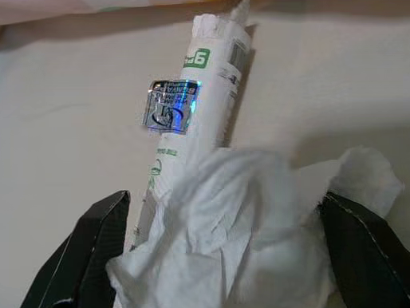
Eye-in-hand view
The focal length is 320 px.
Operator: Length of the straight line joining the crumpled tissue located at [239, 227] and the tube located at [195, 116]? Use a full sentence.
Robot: The straight-line distance between the crumpled tissue located at [239, 227] and the tube located at [195, 116] is 4.8 centimeters.
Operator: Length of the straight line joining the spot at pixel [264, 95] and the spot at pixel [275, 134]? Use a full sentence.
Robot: The straight-line distance between the spot at pixel [264, 95] and the spot at pixel [275, 134] is 1.7 centimeters.
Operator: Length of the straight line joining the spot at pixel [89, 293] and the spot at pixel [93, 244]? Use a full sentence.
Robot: The straight-line distance between the spot at pixel [89, 293] and the spot at pixel [93, 244] is 1.1 centimeters.
